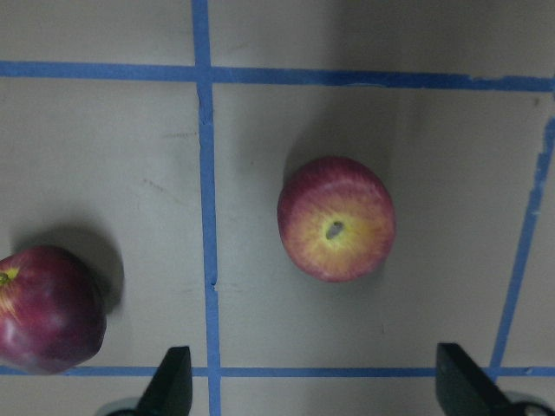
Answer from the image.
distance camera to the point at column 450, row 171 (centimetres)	28.2
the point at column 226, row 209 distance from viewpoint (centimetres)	28.8
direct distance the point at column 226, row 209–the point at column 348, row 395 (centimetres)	19.9
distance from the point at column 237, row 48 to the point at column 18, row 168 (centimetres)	16.9
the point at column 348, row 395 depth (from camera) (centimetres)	35.0
